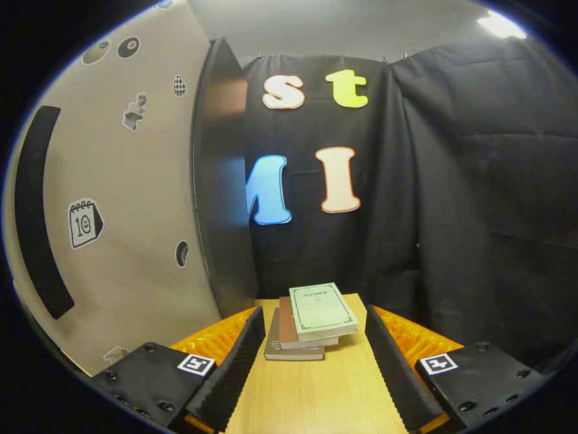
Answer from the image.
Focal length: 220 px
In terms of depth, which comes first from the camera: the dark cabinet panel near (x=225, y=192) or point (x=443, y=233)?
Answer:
The dark cabinet panel near (x=225, y=192) is the nearer one.
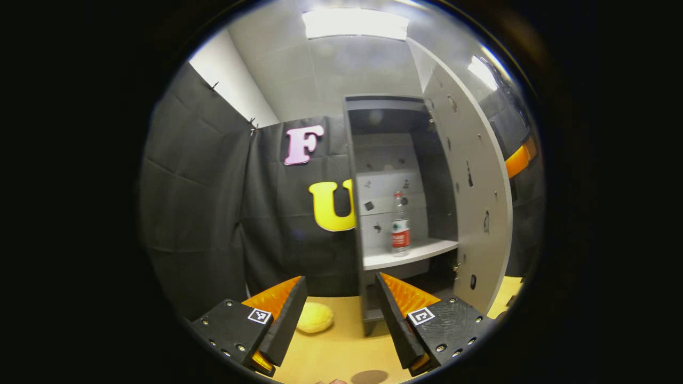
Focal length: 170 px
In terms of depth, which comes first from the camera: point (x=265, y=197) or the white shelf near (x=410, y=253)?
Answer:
The white shelf near (x=410, y=253) is the nearer one.
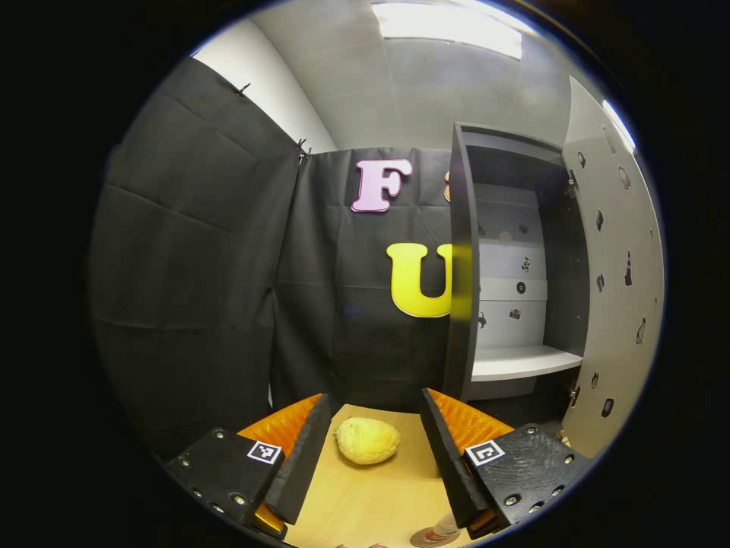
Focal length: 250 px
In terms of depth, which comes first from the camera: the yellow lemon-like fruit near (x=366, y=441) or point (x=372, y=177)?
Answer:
The yellow lemon-like fruit near (x=366, y=441) is the nearer one.
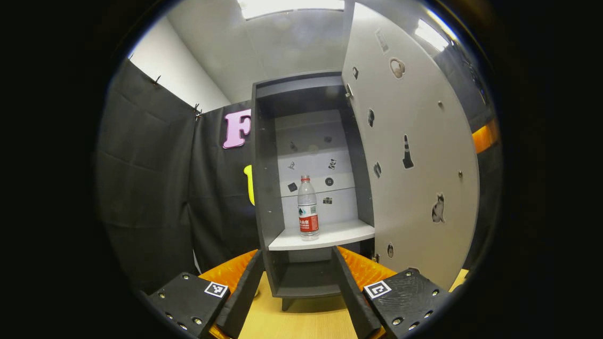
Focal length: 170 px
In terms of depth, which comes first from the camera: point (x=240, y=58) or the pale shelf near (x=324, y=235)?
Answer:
The pale shelf near (x=324, y=235) is the nearer one.
